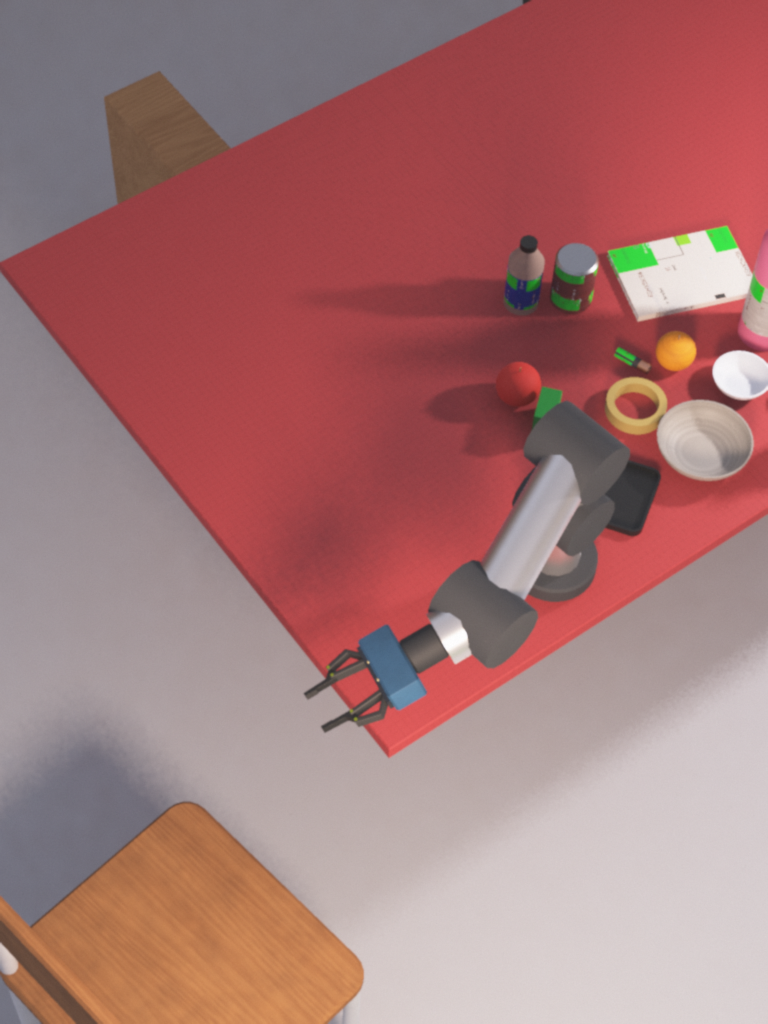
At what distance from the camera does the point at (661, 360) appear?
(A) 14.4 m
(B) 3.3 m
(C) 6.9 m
B
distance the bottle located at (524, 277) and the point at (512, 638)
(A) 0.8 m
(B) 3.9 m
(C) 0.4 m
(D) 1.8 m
A
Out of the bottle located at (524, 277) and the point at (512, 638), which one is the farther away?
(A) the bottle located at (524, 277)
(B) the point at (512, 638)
A
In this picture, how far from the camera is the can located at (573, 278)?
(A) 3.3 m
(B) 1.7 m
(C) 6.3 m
A
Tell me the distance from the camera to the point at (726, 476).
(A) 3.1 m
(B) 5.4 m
A
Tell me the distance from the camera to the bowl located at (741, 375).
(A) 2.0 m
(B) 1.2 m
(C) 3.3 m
C
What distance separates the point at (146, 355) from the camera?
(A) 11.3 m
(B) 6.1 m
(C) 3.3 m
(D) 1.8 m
C
